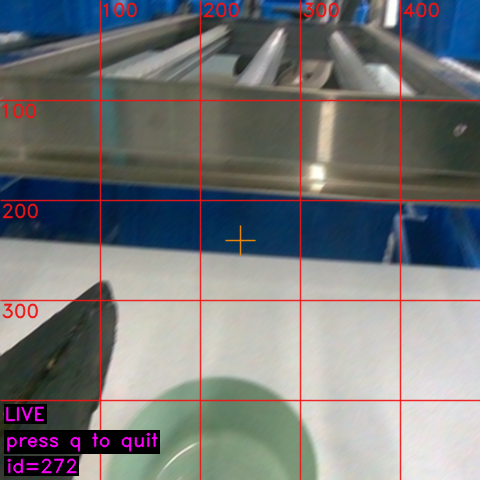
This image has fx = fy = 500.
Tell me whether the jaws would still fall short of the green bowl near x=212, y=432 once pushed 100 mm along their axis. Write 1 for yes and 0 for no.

1

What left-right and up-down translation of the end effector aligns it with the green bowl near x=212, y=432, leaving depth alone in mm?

left: 58 and down: 254

